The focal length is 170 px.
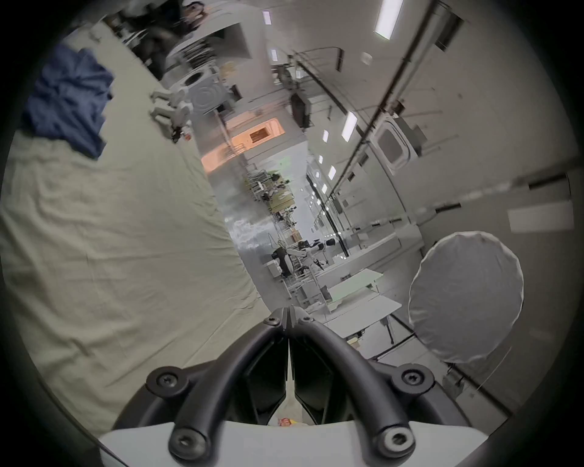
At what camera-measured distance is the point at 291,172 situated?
25.306 ft

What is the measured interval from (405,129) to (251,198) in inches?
175.16

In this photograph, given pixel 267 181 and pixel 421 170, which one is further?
pixel 267 181

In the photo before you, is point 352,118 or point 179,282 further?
point 352,118

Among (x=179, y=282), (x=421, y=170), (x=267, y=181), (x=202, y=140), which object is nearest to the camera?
(x=179, y=282)

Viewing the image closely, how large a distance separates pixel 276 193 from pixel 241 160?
207.7 centimetres

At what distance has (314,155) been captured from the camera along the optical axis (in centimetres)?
773.9

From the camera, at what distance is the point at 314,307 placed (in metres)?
4.048

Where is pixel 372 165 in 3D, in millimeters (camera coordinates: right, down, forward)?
(3240, -2776, 6162)

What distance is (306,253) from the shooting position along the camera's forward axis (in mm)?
4024

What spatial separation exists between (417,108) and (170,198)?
5363 mm

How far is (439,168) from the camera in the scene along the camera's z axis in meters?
3.328

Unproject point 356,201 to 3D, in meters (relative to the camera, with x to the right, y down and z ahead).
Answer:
(3.070, -1.552, 7.876)

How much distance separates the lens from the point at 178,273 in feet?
1.339

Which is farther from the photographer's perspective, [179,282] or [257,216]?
[257,216]

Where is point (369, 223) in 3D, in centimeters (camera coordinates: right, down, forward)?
(357.9, -49.4, 751.1)

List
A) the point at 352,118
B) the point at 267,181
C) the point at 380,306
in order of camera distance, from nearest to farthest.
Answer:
the point at 380,306 < the point at 352,118 < the point at 267,181

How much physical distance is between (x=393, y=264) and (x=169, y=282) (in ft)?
21.683

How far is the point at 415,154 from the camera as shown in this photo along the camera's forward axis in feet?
7.538

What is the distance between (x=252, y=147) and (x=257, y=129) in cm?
91.9

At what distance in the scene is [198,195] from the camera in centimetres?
74.2

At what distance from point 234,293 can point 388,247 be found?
245.33 inches

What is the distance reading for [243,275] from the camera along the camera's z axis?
84.7 cm
